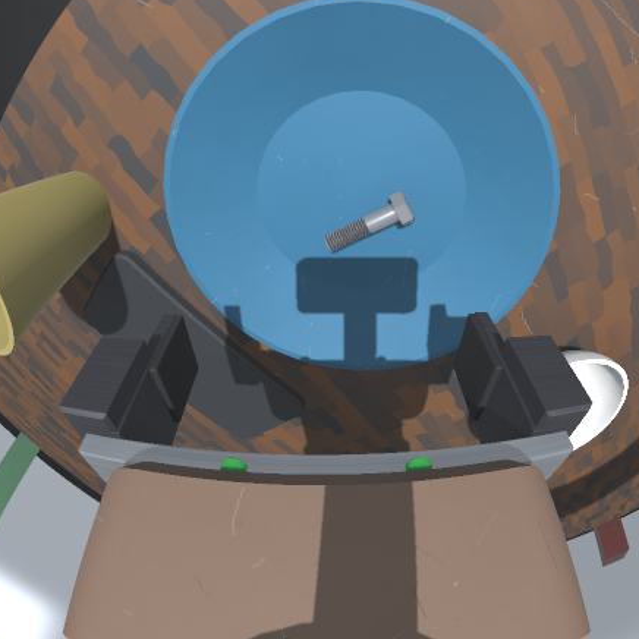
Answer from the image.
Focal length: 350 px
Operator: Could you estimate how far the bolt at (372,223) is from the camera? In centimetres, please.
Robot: 13.7 centimetres.
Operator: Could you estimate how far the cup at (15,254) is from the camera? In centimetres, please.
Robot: 9.6 centimetres.
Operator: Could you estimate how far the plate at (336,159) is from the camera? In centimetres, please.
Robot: 13.2 centimetres.
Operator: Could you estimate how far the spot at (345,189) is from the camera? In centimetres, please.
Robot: 14.0 centimetres.
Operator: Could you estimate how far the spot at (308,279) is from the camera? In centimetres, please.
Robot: 16.7 centimetres.
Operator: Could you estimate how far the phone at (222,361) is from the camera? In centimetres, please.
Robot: 20.3 centimetres.
